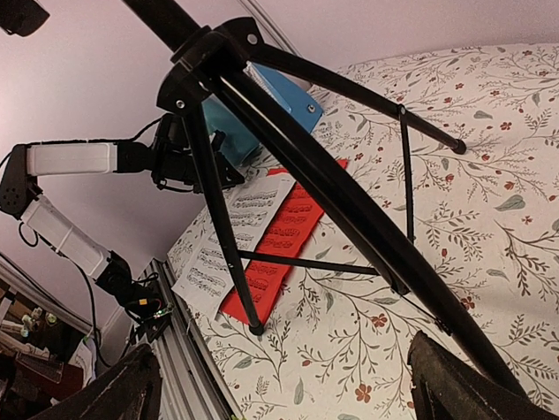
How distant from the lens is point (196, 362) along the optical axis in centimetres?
40.5

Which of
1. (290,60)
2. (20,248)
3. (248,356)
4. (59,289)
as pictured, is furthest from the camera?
(59,289)

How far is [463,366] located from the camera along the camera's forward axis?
0.222 feet

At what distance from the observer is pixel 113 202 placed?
710mm

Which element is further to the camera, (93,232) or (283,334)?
(93,232)

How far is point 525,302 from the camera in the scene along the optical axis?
0.601 feet

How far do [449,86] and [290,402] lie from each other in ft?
1.685

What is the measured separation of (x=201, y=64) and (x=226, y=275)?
43.1cm

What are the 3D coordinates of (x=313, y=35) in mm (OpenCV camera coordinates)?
(96, -488, 745)

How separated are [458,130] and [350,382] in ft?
1.121

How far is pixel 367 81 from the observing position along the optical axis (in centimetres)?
62.4

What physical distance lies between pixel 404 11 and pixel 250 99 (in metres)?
0.596

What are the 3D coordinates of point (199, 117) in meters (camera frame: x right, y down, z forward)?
(-0.045, -0.052, 0.159)

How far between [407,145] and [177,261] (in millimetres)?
582

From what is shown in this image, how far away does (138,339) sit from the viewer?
1.876ft

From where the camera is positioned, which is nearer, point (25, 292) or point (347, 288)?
point (347, 288)

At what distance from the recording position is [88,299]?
0.713 meters

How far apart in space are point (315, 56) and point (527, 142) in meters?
0.702

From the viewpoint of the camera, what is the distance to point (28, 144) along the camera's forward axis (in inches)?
15.49

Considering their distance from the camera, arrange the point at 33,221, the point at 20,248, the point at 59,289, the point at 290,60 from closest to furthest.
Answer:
1. the point at 290,60
2. the point at 33,221
3. the point at 20,248
4. the point at 59,289

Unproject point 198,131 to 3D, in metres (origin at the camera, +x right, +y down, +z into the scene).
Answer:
(-0.047, -0.046, 0.167)

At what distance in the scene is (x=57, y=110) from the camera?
1.921ft
